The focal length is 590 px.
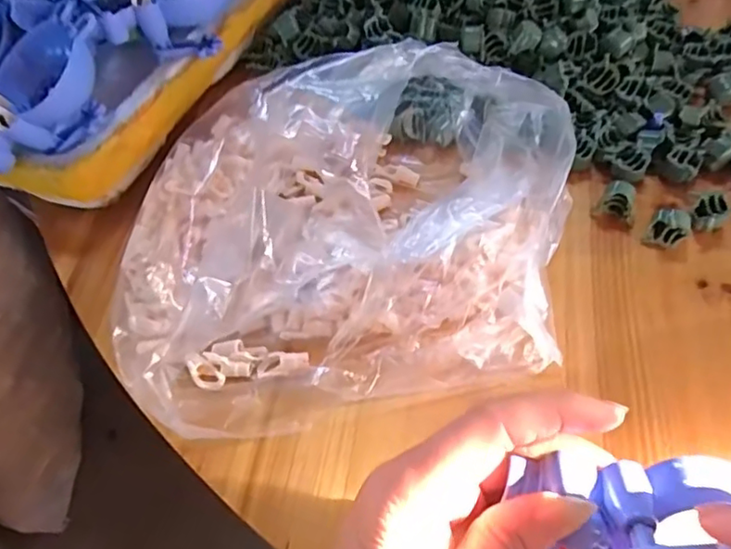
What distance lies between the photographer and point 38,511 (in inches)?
39.61

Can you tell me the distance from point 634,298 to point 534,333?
0.198ft

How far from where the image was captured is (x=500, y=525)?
18.1cm

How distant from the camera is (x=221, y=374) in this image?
27.0 cm

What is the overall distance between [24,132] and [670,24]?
0.380m

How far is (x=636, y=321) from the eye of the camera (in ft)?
0.896

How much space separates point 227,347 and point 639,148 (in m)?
0.238

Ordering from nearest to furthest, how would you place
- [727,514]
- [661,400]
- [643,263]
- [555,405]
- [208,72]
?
[727,514]
[555,405]
[661,400]
[643,263]
[208,72]

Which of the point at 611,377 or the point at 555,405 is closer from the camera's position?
the point at 555,405

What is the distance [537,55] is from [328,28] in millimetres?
133

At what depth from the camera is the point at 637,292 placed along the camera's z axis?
281mm

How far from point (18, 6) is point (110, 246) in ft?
0.450

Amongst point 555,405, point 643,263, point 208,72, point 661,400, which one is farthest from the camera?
point 208,72

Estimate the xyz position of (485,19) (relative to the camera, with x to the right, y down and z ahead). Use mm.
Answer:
(75, -159, 364)

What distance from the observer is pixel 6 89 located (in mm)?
323

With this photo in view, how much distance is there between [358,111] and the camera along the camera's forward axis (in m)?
0.253

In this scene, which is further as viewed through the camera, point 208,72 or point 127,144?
point 208,72

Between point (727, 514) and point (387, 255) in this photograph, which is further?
point (387, 255)

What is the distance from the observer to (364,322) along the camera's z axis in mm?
265

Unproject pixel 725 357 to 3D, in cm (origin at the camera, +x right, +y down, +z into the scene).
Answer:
(16.2, 3.7, 25.9)

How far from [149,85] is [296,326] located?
0.541 feet

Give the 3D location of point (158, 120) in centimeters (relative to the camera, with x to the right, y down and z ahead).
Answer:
(-11.7, -8.7, 33.4)

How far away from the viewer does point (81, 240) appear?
0.331m
